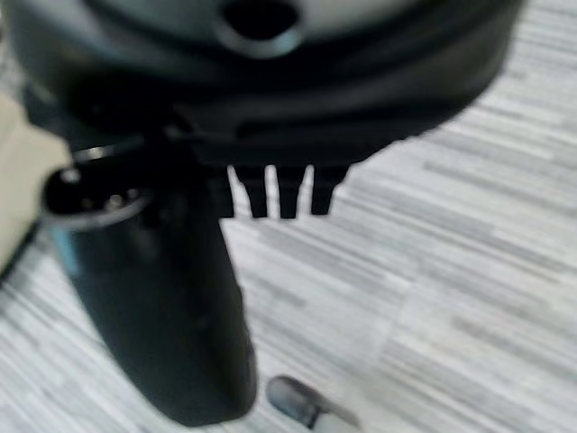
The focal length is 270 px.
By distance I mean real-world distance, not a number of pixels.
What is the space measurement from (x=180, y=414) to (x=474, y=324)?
24.37 inches

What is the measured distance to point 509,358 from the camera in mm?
508

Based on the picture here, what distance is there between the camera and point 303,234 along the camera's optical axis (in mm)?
678

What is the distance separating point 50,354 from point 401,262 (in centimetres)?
95.8

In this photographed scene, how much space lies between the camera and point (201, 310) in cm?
7.2

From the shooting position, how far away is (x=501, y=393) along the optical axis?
496 mm

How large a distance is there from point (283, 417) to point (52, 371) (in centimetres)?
64.4

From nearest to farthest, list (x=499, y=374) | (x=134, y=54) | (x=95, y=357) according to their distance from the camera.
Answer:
1. (x=134, y=54)
2. (x=499, y=374)
3. (x=95, y=357)

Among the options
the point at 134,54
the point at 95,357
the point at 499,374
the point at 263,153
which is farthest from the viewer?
the point at 95,357

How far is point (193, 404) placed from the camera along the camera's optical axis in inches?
3.27

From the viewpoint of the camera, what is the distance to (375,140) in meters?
0.07

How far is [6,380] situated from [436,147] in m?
1.33

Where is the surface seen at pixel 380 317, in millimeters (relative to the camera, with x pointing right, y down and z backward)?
(199, 198, -580)

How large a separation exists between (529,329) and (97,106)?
71.4 centimetres

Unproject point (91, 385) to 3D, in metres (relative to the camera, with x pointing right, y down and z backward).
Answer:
(-0.497, 0.407, -0.688)

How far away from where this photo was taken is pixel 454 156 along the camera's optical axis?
0.66 metres

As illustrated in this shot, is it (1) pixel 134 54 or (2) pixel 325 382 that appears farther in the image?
(2) pixel 325 382

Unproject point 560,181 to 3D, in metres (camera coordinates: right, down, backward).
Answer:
(0.590, -0.093, -0.585)

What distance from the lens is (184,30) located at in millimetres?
41

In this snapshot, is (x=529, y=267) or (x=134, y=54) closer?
(x=134, y=54)

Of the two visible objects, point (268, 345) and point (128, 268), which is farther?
point (268, 345)

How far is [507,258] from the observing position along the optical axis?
562 millimetres

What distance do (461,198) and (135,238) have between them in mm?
713
